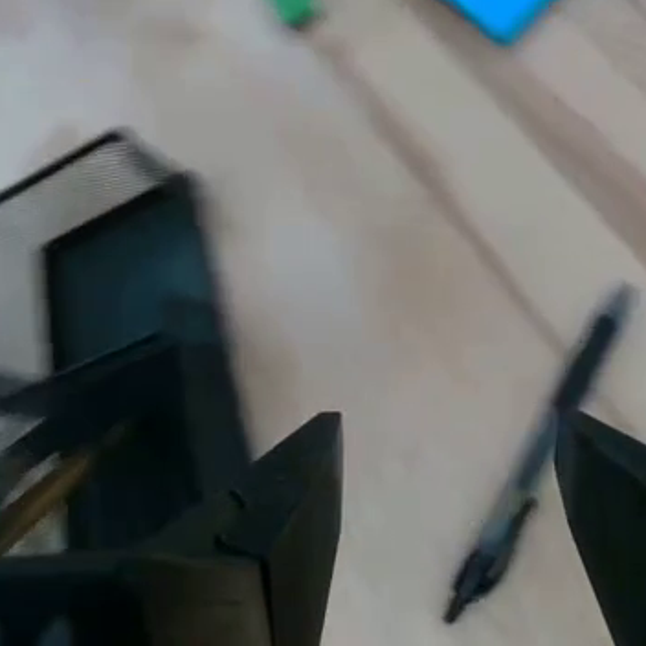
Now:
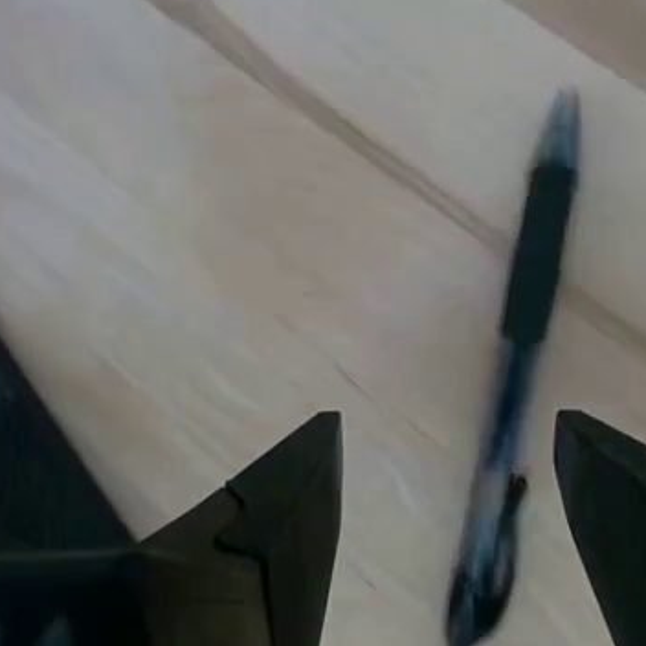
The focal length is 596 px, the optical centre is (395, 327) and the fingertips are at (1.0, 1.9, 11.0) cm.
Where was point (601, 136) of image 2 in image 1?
[644, 316]
